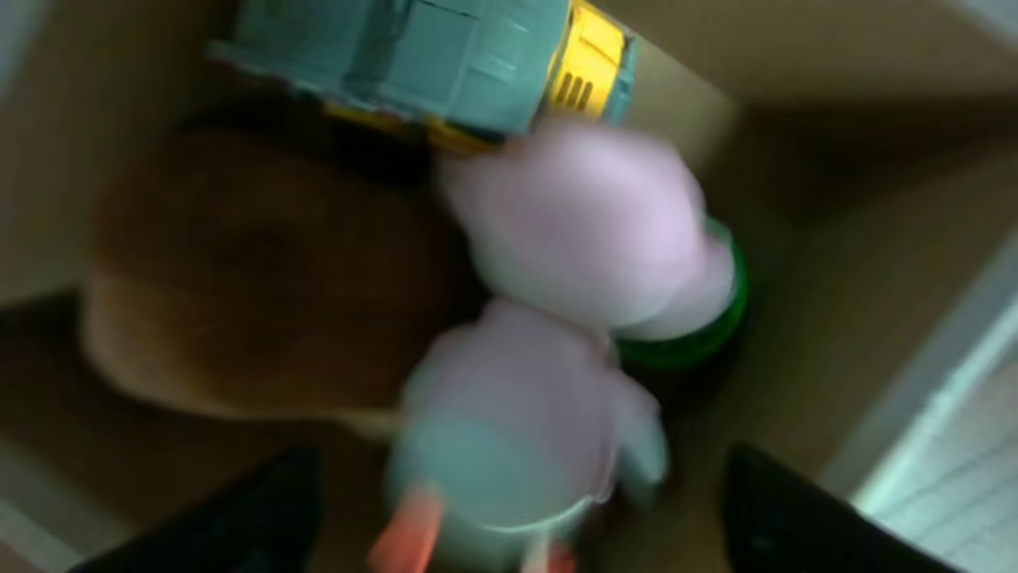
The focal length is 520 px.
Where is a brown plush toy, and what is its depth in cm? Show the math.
Pixel: (274, 277)
Endpoints: (226, 415), (305, 160)
Size in pixels = √((305 − 226)² + (415 − 160)²) = 267 px
Physical size ≈ 6.5 cm
Distance from the camera = focal length × physical size / size in pixels = 520 × 6.5 / 267 = 12.7 cm
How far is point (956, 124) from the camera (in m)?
0.115
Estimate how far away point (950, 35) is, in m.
0.095
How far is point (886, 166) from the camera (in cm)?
14.7
